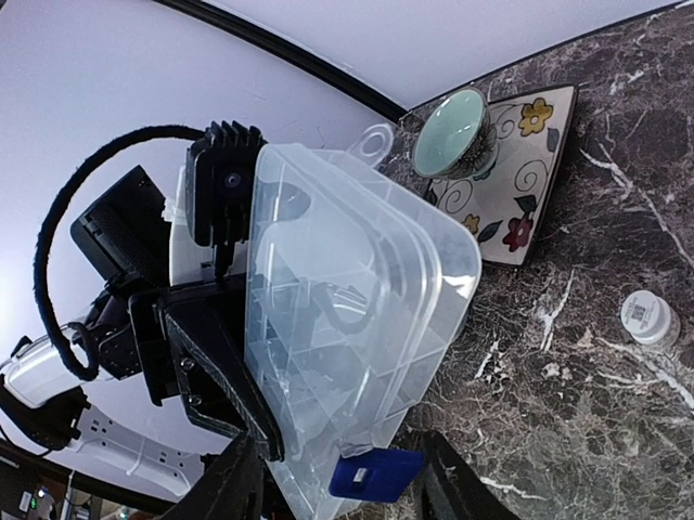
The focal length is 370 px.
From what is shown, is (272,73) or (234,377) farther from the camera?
(272,73)

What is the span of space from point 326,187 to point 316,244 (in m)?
0.01

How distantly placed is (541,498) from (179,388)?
25.0 cm

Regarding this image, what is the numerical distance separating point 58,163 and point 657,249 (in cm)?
84.7

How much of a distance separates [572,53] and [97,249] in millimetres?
509

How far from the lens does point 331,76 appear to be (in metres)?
0.70

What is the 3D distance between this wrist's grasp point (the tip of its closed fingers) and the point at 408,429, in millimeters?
300

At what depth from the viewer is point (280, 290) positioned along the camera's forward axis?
0.10 metres

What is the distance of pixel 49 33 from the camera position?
50.0 cm

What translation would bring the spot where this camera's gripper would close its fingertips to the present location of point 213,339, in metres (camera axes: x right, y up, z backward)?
(-0.051, 0.019, -0.052)

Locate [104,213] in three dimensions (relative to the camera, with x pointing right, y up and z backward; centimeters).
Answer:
(-14.6, 2.9, -20.1)

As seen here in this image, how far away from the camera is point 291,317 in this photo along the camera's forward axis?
0.10 metres

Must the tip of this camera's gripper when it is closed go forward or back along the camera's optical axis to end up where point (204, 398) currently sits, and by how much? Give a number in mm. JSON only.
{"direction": "forward", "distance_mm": 67}

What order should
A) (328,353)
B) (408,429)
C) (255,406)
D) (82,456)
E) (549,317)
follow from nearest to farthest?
(328,353) < (255,406) < (549,317) < (408,429) < (82,456)

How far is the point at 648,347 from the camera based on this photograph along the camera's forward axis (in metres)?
0.18

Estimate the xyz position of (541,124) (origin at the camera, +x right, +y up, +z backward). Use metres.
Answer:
(0.217, 0.145, -0.335)

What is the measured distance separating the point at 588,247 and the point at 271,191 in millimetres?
270

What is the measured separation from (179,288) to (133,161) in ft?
1.82

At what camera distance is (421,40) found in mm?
513

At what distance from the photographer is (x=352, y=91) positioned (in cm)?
72.0

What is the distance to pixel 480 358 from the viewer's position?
315 mm

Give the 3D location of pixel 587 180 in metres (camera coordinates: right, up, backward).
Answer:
(0.223, 0.072, -0.274)

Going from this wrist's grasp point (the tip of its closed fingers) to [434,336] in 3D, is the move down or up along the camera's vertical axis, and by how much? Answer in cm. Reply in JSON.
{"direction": "up", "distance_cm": 3.8}

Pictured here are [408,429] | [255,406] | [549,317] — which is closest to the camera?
[255,406]

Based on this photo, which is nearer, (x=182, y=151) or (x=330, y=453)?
(x=330, y=453)

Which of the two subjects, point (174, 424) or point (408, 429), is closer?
point (408, 429)

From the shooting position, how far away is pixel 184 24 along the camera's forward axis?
0.61 m
